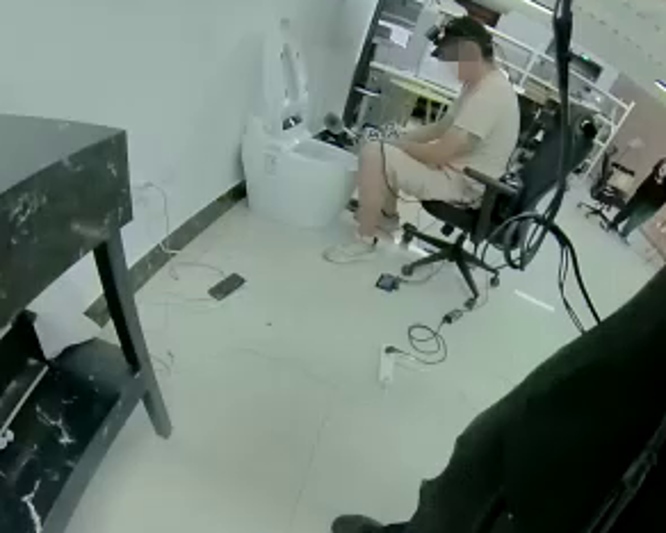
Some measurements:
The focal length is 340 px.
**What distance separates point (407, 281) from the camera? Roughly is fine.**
2.2 m

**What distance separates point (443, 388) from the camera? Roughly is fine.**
1.6 m

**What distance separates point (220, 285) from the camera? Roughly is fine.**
1.9 m

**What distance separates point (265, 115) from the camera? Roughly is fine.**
2.2 m

